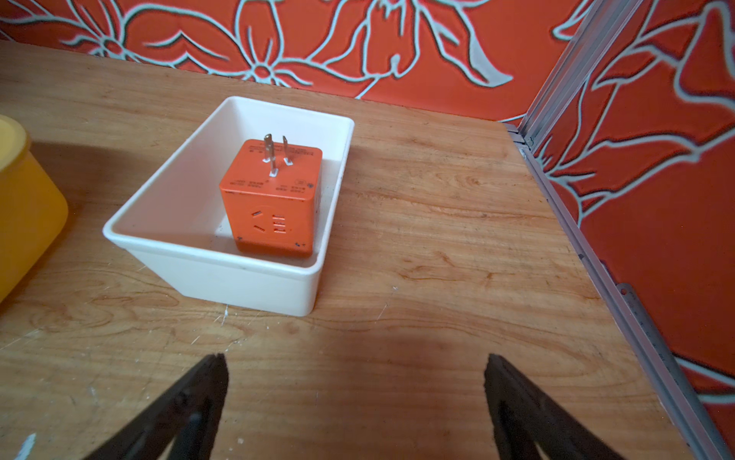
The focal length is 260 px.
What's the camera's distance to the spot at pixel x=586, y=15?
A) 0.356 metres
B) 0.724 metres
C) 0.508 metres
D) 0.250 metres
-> A)
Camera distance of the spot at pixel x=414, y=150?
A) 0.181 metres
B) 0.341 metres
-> B)
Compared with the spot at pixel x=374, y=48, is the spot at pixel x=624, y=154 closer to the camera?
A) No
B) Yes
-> B)
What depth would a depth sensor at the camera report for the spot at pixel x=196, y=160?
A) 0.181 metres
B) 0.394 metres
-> A)
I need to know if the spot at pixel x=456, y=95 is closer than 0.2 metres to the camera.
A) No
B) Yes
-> A)
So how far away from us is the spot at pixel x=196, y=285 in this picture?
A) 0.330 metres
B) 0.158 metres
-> B)
